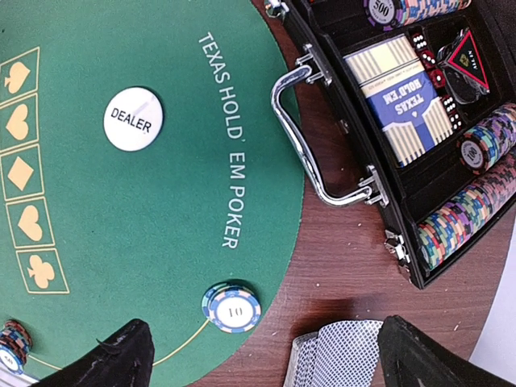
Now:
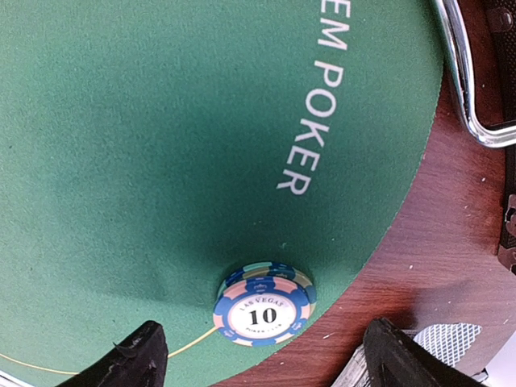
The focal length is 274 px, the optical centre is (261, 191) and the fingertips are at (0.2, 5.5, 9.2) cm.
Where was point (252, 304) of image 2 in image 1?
[229, 304]
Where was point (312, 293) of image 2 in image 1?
[258, 298]
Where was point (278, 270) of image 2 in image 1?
[234, 286]
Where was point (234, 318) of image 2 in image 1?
[220, 312]
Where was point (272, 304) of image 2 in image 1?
[239, 304]
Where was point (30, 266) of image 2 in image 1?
[99, 294]
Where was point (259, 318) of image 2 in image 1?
[233, 313]
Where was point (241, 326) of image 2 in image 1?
[224, 318]
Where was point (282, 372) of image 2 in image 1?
[252, 363]
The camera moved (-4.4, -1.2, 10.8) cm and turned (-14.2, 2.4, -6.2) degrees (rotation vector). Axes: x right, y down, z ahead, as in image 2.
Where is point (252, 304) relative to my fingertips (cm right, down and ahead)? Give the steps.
Same point in image 1: (229, 304)
Lens distortion: too large to triangulate
Estimated depth ≈ 9.9 cm
Right of the camera ≈ -0.3 cm
Down from the camera ≈ 4.4 cm
Offset = (right, down, depth) − fingertips = (-0.3, 4.4, 9.9) − (0.2, 5.5, 9.2) = (-0.5, -1.1, 0.7) cm
Between the fingers? maybe
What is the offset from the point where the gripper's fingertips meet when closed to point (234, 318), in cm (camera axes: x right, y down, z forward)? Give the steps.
Same point in image 1: (220, 312)
Lens distortion: too large to triangulate
Estimated depth ≈ 10.1 cm
Right of the camera ≈ -1.1 cm
Down from the camera ≈ 5.1 cm
Offset = (right, down, depth) − fingertips = (-1.1, 5.1, 10.1) − (0.2, 5.5, 9.2) = (-1.3, -0.4, 0.9) cm
Between the fingers? maybe
